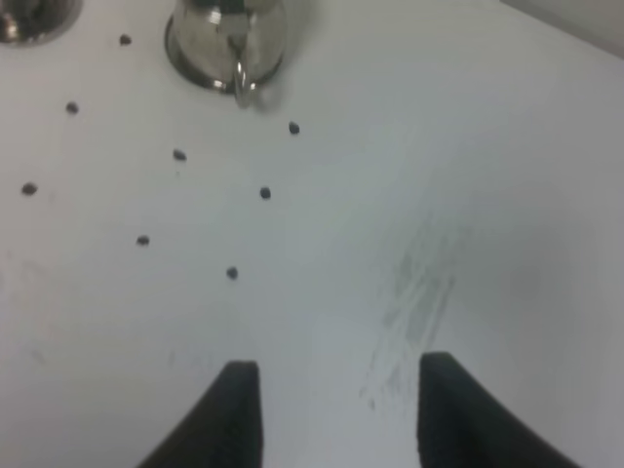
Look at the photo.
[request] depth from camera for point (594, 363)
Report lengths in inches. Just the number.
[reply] 18.1
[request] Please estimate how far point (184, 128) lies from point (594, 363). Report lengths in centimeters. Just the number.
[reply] 36.8
